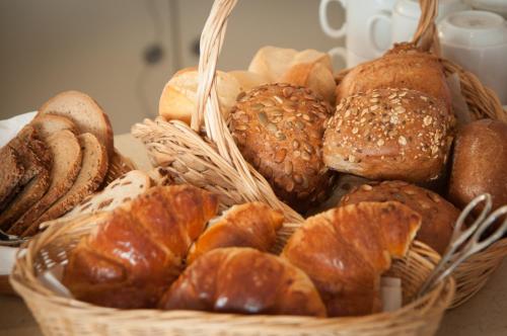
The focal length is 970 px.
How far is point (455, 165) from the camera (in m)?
0.706
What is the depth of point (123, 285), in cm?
57.4
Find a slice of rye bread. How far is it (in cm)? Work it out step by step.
Location: (58, 176)
Edge pixels: (18, 235), (75, 136)
Apparent span = √((75 - 18)² + (235 - 136)²) = 114 px
Actual span ≈ 9.2 cm
Depth = focal length · actual span / apparent span = 970 · 9.2 / 114 = 78.3 cm
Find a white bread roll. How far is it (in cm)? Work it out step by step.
Location: (187, 94)
Edge pixels: (159, 101), (239, 86)
Apparent span = √((239 - 159)² + (101 - 86)²) = 81 px
Actual span ≈ 6.6 cm
Depth = focal length · actual span / apparent span = 970 · 6.6 / 81 = 79.0 cm
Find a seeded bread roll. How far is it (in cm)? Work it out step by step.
Location: (389, 136)
Edge pixels: (323, 139), (451, 134)
Apparent span = √((451 - 323)² + (139 - 134)²) = 128 px
Actual span ≈ 9.2 cm
Depth = focal length · actual span / apparent span = 970 · 9.2 / 128 = 69.7 cm
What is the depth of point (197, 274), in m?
0.555
